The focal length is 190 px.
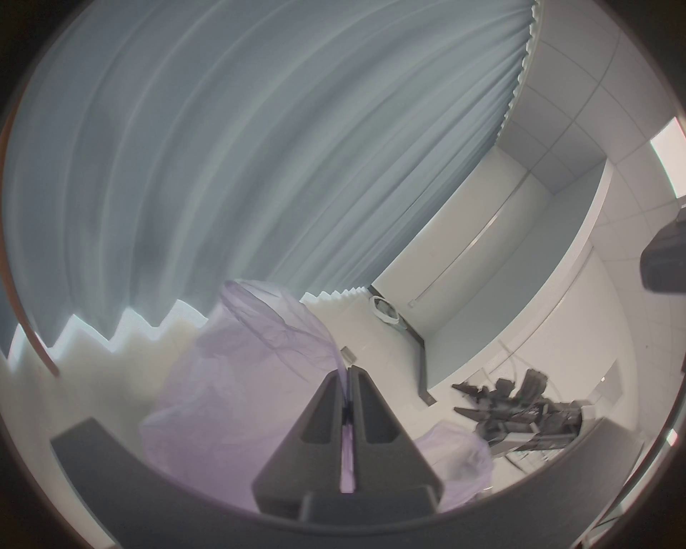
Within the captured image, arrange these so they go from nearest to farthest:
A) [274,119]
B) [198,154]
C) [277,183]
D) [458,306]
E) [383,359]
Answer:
1. [198,154]
2. [274,119]
3. [277,183]
4. [383,359]
5. [458,306]

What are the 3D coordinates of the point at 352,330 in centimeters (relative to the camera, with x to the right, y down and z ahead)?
(6.8, 40.2, 132.9)

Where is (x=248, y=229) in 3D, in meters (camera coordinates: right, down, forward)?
(-0.257, -0.125, 0.465)

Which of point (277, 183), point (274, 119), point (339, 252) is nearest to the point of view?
point (274, 119)

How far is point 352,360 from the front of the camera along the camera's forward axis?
3.496 ft

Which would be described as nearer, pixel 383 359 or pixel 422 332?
pixel 383 359

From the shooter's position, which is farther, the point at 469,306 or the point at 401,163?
the point at 469,306

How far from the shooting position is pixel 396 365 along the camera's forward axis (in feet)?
4.46

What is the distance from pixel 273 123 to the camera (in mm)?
329

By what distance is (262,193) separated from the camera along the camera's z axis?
16.79 inches

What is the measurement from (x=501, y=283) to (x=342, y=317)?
5.443 ft

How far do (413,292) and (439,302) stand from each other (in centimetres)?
34.5

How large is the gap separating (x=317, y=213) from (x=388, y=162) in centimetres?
37.6

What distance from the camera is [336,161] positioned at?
0.55 m

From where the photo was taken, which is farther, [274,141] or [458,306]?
[458,306]

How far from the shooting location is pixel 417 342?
82.82 inches

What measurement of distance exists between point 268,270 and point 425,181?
1.07m

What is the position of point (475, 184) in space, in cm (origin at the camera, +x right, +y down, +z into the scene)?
(161.4, -109.9, 180.8)

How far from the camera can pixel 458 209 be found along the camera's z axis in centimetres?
190.7

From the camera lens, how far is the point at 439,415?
45.64 inches

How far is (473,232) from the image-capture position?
188.8 cm

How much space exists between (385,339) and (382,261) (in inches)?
29.49

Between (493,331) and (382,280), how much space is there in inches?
53.37
